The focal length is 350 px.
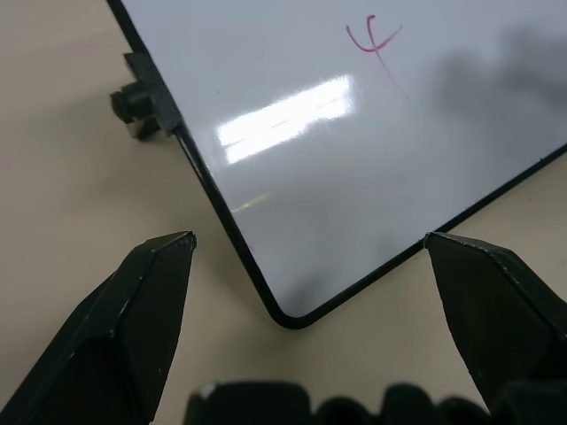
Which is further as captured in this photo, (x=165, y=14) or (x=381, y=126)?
(x=381, y=126)

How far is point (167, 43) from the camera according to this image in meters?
0.140

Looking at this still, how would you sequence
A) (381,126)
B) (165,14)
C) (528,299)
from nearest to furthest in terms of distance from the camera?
(528,299) → (165,14) → (381,126)

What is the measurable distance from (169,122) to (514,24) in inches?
7.81

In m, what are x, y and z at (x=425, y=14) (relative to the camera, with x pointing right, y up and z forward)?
(0.073, 0.103, 0.177)

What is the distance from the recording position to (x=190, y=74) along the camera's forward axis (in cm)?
14.1

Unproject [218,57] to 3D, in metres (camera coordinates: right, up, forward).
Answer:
(-0.027, 0.066, 0.145)

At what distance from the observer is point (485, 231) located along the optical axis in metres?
0.178

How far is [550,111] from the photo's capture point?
0.201 meters

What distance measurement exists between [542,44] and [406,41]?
0.313 ft

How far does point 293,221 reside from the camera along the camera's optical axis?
0.151m

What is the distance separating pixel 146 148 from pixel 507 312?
16.2 centimetres

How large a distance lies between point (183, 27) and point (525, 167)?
19.0cm

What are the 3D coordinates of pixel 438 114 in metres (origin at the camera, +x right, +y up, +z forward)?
(0.079, 0.051, 0.176)

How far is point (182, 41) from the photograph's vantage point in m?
0.141

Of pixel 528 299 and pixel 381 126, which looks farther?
pixel 381 126

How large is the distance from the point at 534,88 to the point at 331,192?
14.4 cm

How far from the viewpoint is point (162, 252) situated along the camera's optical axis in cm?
7.8

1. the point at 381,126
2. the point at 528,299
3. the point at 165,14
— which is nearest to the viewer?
the point at 528,299

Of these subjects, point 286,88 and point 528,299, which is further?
point 286,88

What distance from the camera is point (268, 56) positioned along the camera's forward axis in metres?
0.151

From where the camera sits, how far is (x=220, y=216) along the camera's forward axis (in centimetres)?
14.2
